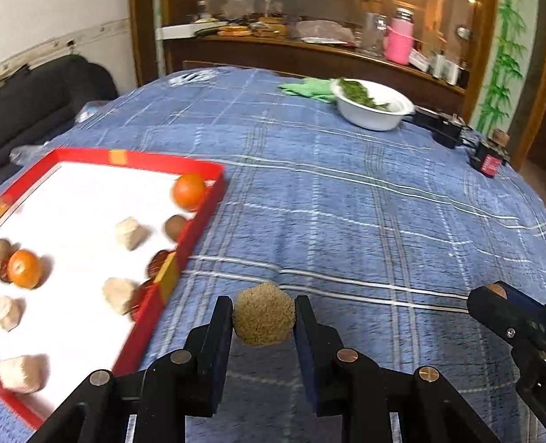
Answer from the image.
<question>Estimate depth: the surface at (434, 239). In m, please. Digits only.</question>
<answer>0.244</answer>
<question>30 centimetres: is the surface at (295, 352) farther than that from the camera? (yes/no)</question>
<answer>no</answer>
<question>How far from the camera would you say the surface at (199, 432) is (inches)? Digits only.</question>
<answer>4.4</answer>
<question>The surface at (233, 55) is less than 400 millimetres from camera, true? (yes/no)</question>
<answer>no</answer>
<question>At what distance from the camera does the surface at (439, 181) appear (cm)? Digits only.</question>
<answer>32.5</answer>
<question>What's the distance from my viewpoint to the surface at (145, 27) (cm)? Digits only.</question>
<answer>101.0</answer>
